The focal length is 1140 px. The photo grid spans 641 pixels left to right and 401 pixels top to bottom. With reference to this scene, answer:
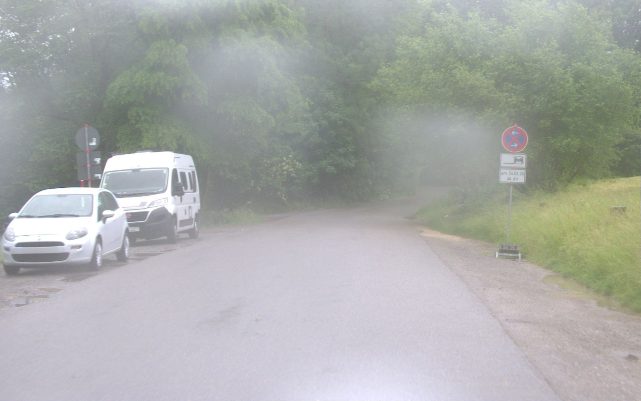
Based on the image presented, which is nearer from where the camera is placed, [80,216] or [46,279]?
[46,279]

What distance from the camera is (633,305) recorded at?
50.4 ft

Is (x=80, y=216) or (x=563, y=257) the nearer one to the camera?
(x=80, y=216)

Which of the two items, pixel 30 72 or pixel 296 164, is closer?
pixel 30 72

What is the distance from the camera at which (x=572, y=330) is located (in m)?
12.2

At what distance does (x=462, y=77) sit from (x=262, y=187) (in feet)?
88.5

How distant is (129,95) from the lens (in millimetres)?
45743

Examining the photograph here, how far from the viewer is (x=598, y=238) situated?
2122 cm

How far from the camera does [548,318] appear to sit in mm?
12883

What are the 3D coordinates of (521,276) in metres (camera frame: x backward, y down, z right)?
(-19.52, 1.35, 3.48)

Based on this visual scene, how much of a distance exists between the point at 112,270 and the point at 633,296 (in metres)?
8.65

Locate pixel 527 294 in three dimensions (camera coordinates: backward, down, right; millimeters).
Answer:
(-15937, 1361, 2920)

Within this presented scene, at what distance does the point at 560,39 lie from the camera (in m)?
39.5

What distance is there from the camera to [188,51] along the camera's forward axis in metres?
45.2

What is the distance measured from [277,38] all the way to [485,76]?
1135 cm

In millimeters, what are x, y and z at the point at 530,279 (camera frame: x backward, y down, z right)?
(-18758, 1351, 3478)

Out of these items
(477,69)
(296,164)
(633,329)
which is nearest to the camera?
(633,329)

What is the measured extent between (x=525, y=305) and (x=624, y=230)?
6343 mm

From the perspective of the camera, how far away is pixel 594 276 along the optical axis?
61.4ft

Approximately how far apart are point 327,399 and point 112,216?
1358 centimetres

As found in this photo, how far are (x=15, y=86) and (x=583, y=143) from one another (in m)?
27.0

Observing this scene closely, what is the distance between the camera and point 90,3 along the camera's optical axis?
165 feet

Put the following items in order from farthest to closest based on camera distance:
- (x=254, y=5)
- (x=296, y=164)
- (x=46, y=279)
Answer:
(x=296, y=164) → (x=254, y=5) → (x=46, y=279)
